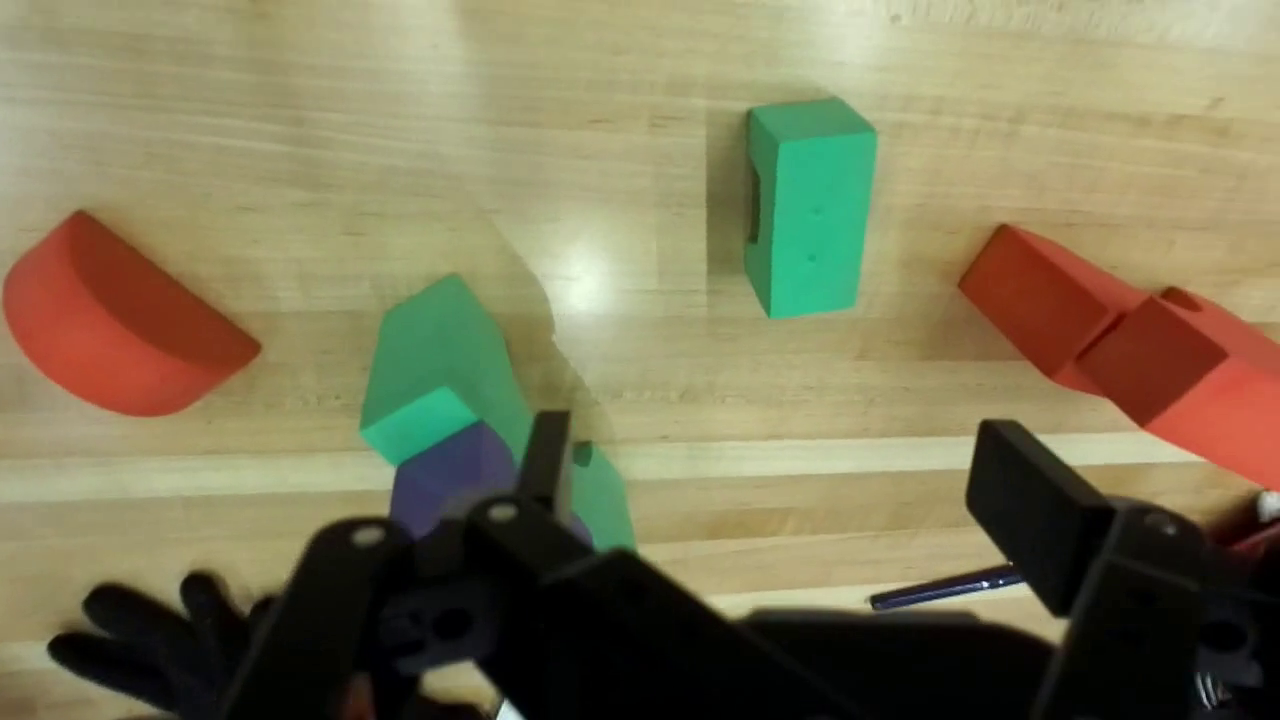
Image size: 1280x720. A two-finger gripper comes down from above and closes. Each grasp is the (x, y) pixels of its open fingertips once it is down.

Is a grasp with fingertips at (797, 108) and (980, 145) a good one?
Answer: No

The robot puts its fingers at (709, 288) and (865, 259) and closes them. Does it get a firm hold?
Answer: Yes

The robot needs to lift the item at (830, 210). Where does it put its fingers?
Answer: [[697, 164], [878, 234]]

